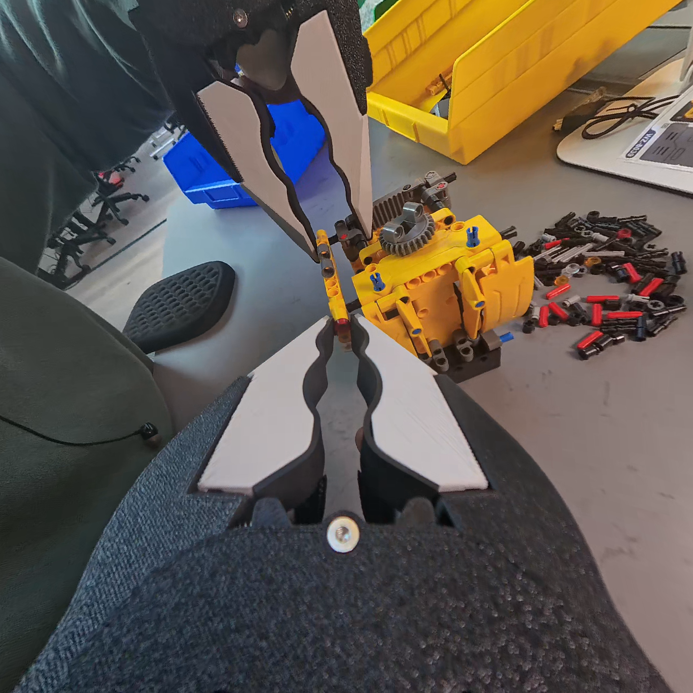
What's the camera depth reading for the spot at column 236, row 411 in centimeters? No need to be exact. Don't use digits.
Eight centimetres
When you look at this photo, can you tell me which of the two, the spot at column 313, row 476 or the spot at column 116, row 338, is positioned farther away from the camera that took it?
The spot at column 116, row 338
I'd like the distance from the camera to the spot at column 263, row 197. I need it in centimeters. No need to be exact. Don't use digits.
Seventeen centimetres
Estimate depth: the spot at column 146, row 307. I need it in centimeters. No need to be exact. Don't use digits.
Forty-one centimetres
Along the viewing direction, how far away is the spot at column 189, row 422 in centimeters? No need to be exact. Don't use digits.
Twenty-nine centimetres
